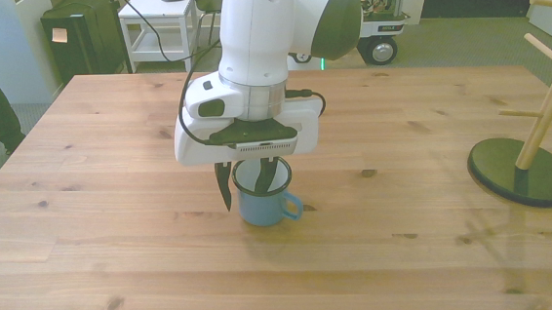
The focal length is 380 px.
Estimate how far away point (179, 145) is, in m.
0.489
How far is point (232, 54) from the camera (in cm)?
44.5
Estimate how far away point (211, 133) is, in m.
0.498
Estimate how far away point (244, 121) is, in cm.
48.6
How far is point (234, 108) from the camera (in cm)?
46.3
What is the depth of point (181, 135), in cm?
48.1
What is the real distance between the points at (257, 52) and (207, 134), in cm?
13.4
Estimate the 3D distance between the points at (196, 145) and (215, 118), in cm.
5.1
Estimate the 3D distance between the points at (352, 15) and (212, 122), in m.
0.221
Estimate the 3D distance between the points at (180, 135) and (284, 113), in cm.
13.8
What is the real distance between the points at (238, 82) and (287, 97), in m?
0.092
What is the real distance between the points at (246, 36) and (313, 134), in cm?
18.7
